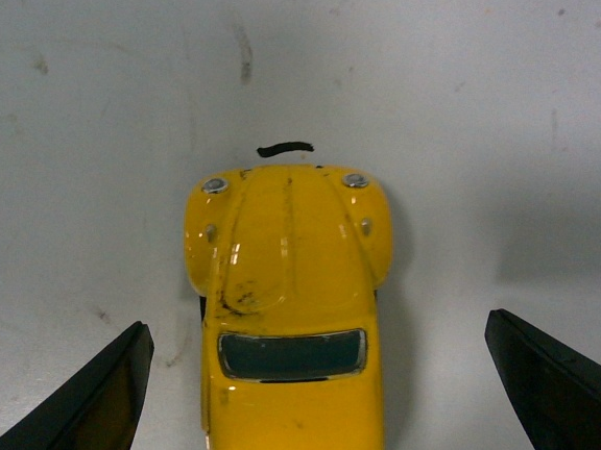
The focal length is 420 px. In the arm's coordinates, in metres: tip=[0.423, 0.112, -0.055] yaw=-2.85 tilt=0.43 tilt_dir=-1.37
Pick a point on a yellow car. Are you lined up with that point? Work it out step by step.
Yellow car: pixel (289, 242)
Spot straight below the gripper: (300, 325)
Offset right in the image ~ -0.004 m
Offset up in the image ~ 0.022 m
Image right, in the arm's axes = (cos(yaw), sin(yaw)) = (cos(-2.85), sin(-2.85)) = (-0.958, -0.287)
Image up, in the arm's axes = (-sin(yaw), cos(yaw)) = (0.287, -0.958)
Move = offset right * image right + offset up * image up = -0.004 * (-0.958, -0.287) + 0.022 * (0.287, -0.958) = (0.010, -0.020) m
Target = tip + move = (0.423, 0.112) + (0.010, -0.020) = (0.433, 0.092) m
Distance to move = sqrt(0.010**2 + (-0.020)**2) = 0.022 m
Lined up (within 0.02 m)? 0.022 >= 0.02, so no
